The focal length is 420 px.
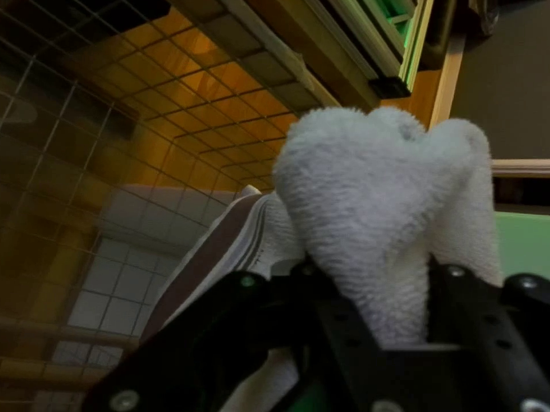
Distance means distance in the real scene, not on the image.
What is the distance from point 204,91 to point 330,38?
5.84 inches

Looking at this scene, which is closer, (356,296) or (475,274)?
(356,296)

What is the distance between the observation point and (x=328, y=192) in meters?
0.117

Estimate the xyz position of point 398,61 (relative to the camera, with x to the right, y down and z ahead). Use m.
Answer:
(0.133, -0.157, 0.455)

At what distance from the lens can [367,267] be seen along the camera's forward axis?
113mm

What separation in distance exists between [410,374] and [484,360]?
0.048 feet

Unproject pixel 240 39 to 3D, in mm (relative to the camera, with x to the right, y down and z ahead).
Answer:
(-22, -104, 263)

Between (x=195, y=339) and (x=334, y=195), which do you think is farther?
(x=334, y=195)

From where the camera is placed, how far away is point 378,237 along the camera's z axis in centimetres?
11.3

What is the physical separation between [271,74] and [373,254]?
20.8cm

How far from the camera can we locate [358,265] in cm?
11.3

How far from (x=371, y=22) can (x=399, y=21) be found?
71 mm

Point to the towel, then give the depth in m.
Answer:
(356, 172), 0.117 m

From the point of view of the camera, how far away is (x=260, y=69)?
287 mm

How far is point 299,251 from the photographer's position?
14.4cm

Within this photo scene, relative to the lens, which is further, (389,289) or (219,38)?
(219,38)

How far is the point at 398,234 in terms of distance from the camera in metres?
0.115

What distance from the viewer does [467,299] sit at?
0.104 metres
